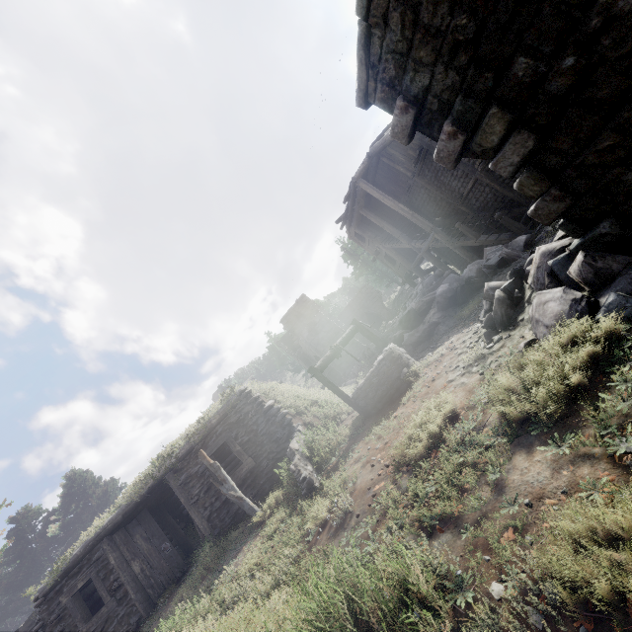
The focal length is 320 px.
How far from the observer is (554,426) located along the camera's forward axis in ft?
10.3

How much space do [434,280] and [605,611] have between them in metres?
12.6

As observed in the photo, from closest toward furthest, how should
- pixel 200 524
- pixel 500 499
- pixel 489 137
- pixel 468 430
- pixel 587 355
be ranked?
pixel 500 499
pixel 587 355
pixel 468 430
pixel 489 137
pixel 200 524

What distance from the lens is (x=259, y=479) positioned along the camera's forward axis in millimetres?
9336

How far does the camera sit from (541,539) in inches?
92.9

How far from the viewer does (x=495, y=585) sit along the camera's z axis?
233cm

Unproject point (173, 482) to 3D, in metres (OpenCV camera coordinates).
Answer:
(-4.34, 5.06, 9.61)

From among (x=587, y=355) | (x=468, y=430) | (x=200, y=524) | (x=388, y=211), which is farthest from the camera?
(x=388, y=211)

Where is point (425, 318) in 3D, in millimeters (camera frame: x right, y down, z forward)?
(3728, 84, 10797)

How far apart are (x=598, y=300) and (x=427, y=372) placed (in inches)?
145

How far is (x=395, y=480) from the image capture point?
14.6ft

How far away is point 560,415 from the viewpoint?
3.12 metres

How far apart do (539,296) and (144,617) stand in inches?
496

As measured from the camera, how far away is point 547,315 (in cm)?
435

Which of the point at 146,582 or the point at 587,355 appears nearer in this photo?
the point at 587,355

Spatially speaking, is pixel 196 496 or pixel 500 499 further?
pixel 196 496

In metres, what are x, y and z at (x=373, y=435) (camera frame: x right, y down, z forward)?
(1.17, 2.44, 6.43)

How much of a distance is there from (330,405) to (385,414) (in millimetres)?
3882

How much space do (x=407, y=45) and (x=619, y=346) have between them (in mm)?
4425

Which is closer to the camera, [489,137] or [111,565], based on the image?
[489,137]

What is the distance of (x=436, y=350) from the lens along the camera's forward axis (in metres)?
8.26

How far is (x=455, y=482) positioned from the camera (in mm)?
3457

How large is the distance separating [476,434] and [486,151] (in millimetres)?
3837
